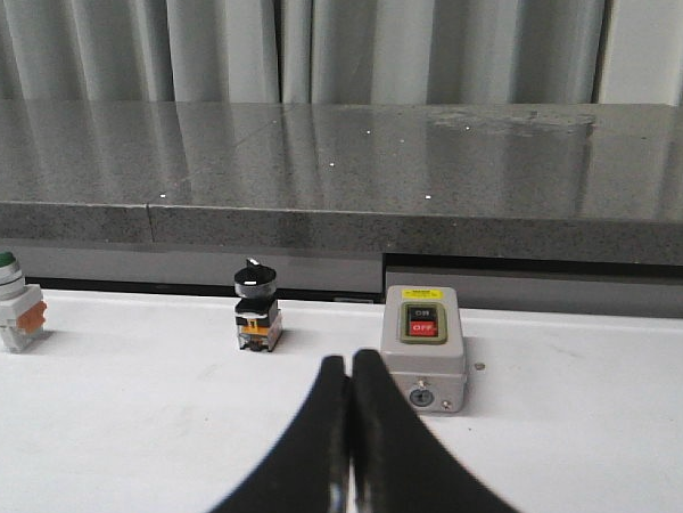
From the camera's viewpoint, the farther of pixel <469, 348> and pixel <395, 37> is pixel <395, 37>.
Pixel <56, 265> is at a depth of 589 mm.
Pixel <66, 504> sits 333 mm from the camera.
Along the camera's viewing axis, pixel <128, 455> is 367 mm out.
